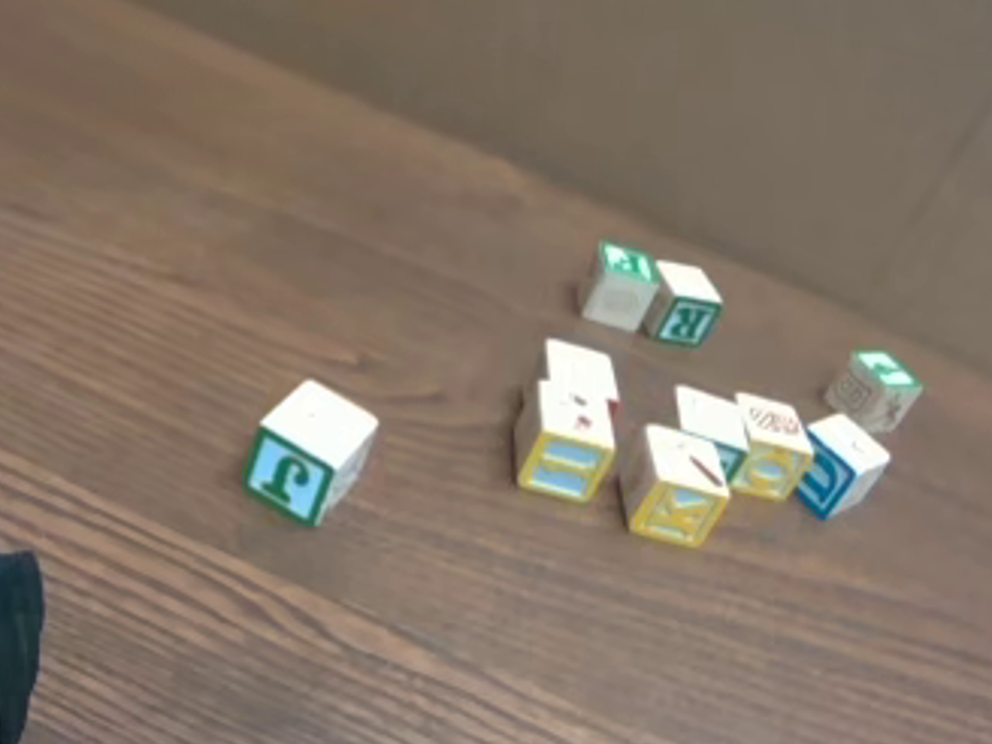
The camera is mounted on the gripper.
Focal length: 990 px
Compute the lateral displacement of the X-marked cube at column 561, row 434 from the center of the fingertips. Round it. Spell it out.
right: three centimetres
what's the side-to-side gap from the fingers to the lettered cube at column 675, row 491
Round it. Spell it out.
right: seven centimetres
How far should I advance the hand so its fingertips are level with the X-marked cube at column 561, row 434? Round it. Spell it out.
twenty-two centimetres
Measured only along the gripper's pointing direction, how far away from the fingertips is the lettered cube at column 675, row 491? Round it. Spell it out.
twenty-two centimetres
